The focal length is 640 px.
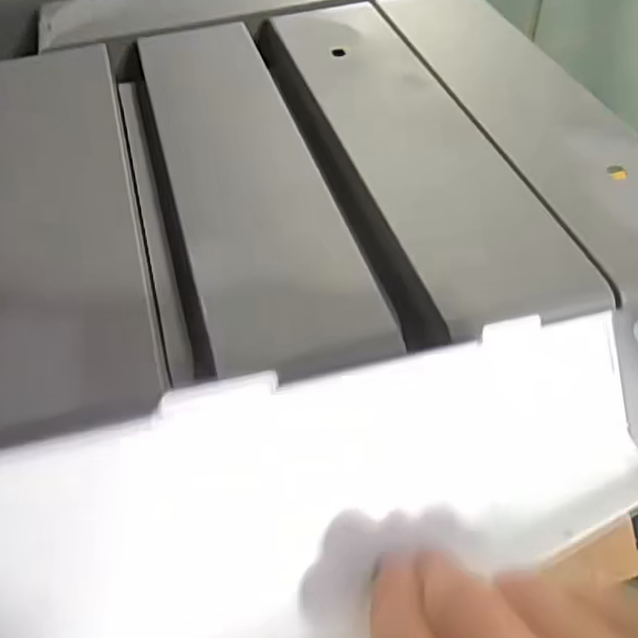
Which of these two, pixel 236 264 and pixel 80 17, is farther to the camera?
pixel 80 17

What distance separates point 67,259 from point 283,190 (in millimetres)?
156

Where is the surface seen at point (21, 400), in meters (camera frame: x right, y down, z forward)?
(-0.164, 0.045, 0.350)

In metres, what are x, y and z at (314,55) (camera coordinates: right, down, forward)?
(-0.004, -0.246, 0.587)

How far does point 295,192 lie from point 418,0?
0.348 meters

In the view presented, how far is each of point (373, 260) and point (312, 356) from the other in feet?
0.423

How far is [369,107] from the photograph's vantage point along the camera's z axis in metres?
0.528

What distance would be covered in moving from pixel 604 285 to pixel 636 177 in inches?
4.52

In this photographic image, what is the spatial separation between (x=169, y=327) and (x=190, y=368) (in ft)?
0.117

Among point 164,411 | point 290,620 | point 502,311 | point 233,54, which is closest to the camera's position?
point 164,411

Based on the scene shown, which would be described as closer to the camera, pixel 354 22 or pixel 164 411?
pixel 164 411

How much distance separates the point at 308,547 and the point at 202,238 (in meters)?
0.262

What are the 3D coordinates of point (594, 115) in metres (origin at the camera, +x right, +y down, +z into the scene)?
(0.219, -0.162, 0.505)

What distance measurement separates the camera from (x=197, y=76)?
559mm

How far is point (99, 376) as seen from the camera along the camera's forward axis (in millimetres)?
378

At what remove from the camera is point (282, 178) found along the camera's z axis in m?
0.461

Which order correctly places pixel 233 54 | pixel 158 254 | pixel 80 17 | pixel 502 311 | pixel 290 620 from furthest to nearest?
pixel 80 17 → pixel 233 54 → pixel 158 254 → pixel 502 311 → pixel 290 620

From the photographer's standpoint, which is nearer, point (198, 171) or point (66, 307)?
point (66, 307)

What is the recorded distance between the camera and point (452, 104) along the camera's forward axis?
525 mm

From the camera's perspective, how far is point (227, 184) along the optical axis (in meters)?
0.457

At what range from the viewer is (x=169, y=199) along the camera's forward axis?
17.97 inches

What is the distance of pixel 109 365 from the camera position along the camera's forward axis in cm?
38.6

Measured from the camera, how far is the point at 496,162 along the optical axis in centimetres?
47.5
